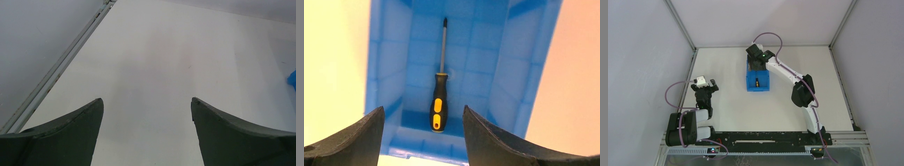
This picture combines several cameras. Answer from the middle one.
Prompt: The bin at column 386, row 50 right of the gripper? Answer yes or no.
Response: no

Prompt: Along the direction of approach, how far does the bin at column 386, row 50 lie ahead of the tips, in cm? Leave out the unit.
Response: 7.3

